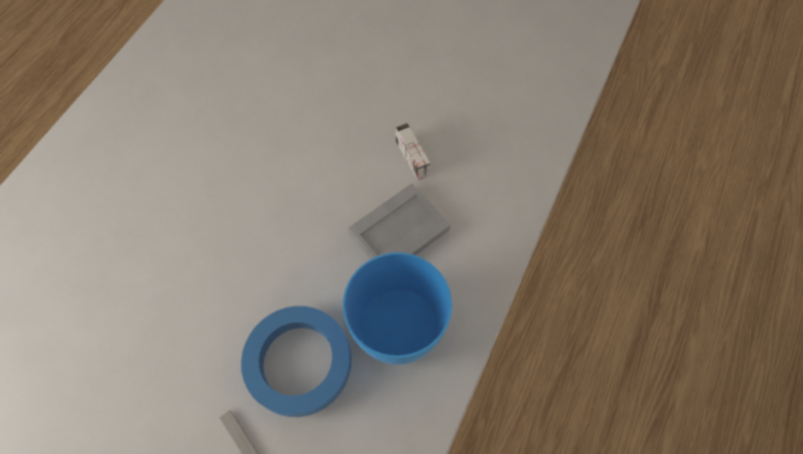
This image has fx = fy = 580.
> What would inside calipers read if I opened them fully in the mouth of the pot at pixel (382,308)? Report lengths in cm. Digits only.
10.2
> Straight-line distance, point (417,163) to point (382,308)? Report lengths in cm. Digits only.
17.7
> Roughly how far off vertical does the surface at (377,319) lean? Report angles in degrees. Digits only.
90
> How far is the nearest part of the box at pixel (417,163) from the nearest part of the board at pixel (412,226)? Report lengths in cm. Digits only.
1.3
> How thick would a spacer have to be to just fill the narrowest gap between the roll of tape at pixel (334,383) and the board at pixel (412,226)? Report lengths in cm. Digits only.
7.7
